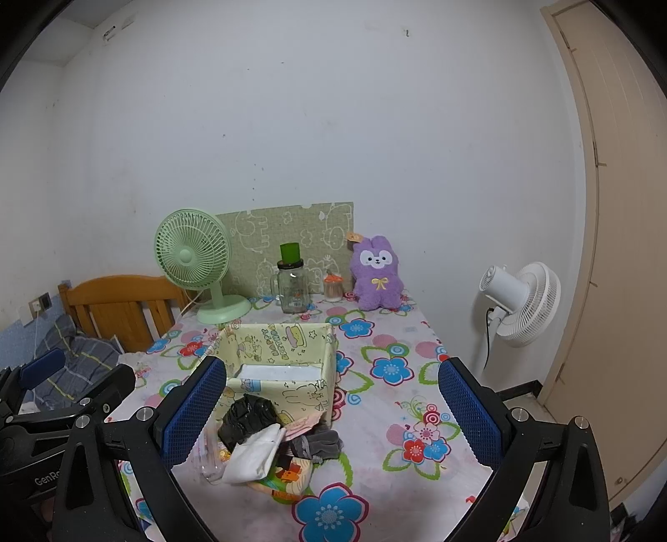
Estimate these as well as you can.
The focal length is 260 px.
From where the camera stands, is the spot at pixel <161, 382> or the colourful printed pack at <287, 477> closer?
Closer: the colourful printed pack at <287, 477>
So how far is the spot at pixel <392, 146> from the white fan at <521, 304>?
~622 mm
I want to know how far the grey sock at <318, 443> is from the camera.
About 270 mm.
